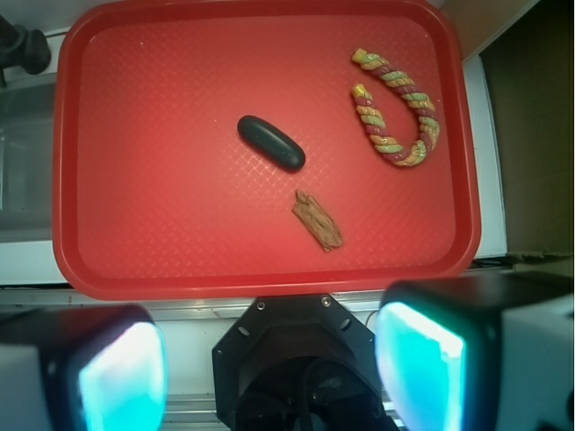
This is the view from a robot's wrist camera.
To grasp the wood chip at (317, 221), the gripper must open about 23 mm.
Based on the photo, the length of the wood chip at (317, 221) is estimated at 64 mm.
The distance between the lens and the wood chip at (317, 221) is 277 mm.
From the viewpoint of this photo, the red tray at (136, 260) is 283 mm away.
